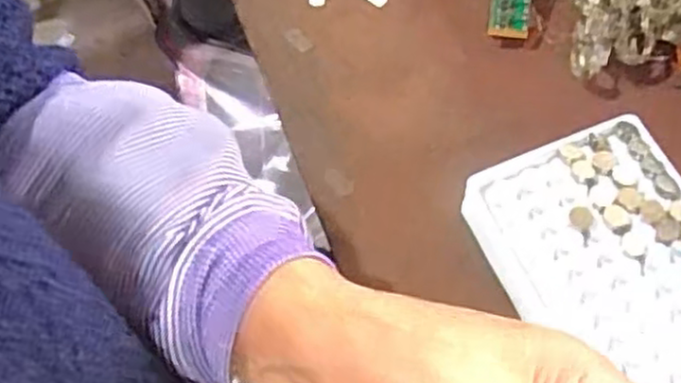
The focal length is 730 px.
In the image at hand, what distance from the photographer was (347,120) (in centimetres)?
40.5

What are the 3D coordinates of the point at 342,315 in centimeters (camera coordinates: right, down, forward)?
(0.2, 4.1, 24.0)

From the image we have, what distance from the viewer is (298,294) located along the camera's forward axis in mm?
252

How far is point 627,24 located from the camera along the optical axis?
0.382 meters

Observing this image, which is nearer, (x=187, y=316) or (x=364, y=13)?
(x=187, y=316)

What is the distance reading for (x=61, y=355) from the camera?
0.240 m

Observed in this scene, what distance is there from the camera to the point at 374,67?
1.363 ft

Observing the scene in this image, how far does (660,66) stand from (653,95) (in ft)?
0.060

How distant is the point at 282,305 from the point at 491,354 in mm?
74

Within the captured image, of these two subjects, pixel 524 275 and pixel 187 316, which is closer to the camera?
pixel 187 316

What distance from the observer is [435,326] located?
0.230m

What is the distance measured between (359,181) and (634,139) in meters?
0.140

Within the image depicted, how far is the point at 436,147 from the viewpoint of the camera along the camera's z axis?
0.385 metres

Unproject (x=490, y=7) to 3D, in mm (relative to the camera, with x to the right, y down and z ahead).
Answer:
(88, -106, 415)

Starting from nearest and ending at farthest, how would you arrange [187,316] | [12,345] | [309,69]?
[12,345] → [187,316] → [309,69]

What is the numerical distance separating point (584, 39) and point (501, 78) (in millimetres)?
50

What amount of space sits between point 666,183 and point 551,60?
0.350ft

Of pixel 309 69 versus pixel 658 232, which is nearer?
pixel 658 232

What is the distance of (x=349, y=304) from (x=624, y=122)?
0.613 feet

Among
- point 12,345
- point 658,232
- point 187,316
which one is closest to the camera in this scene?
point 12,345

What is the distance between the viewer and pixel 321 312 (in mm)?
244

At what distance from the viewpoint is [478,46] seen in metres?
0.410

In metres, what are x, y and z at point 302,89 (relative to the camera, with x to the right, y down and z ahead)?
(-0.019, -0.058, 0.421)
